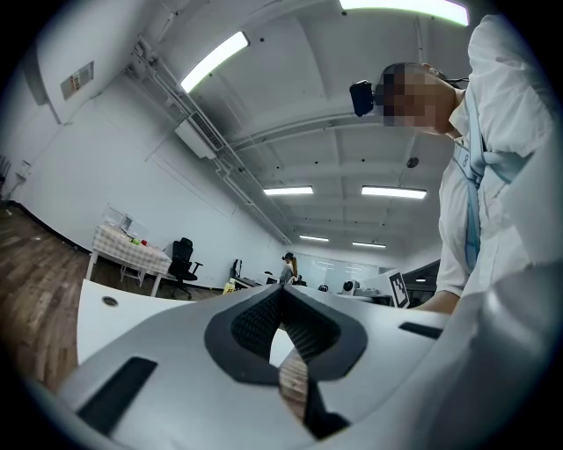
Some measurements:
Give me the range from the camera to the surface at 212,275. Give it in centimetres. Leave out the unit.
329.5
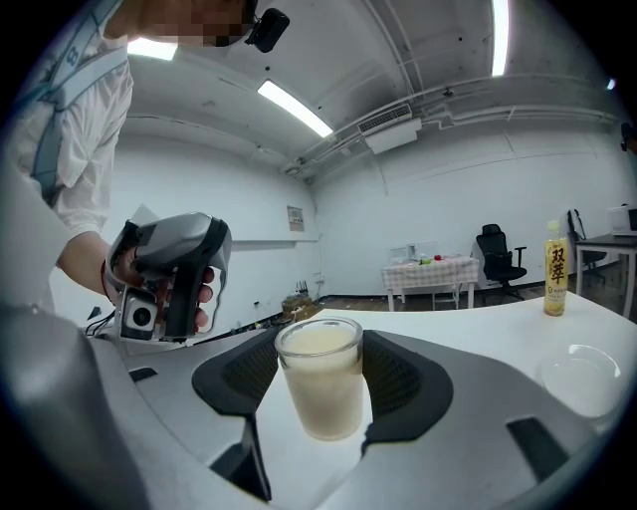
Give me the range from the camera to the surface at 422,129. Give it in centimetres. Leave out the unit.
199.8
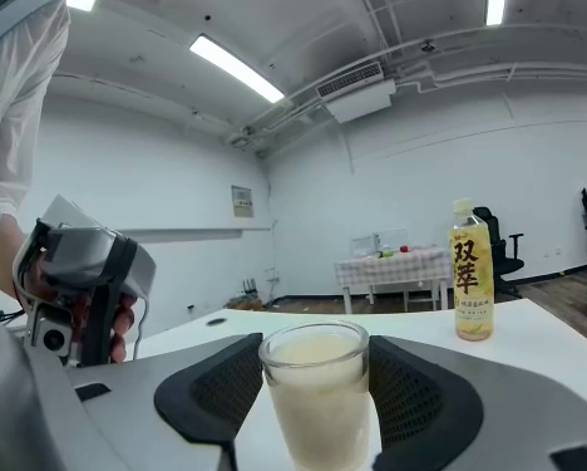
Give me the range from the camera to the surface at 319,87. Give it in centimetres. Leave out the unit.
209.2
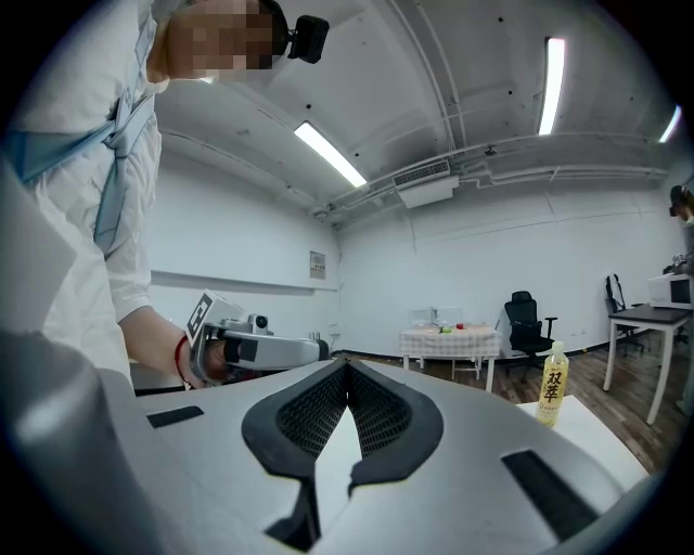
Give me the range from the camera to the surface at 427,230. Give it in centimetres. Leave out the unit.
275.1
